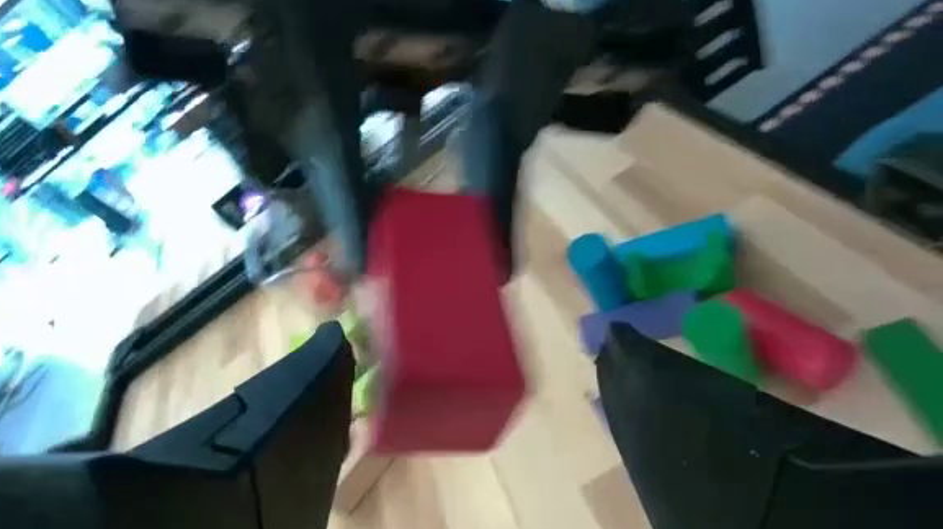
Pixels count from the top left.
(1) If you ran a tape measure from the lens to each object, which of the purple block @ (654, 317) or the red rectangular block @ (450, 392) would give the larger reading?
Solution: the purple block
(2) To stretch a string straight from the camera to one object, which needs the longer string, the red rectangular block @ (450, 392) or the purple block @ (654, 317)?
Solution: the purple block
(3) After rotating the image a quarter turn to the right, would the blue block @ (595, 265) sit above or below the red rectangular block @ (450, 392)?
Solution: below
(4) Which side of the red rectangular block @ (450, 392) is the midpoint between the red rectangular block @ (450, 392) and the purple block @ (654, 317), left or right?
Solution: right
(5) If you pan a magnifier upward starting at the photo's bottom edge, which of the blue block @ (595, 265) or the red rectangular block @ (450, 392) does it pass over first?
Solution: the red rectangular block
